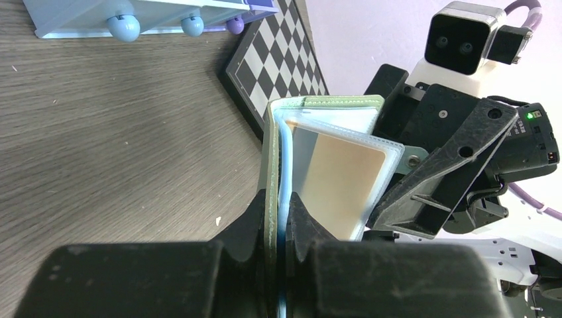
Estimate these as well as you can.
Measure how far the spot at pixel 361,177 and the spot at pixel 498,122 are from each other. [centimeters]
10.1 centimeters
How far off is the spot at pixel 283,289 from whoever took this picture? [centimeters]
8.7 centimeters
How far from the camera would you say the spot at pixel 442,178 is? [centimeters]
19.1 centimeters
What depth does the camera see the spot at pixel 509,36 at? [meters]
0.190 meters
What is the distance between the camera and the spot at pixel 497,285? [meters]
0.031 meters
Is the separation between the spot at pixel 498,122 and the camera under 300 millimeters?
yes
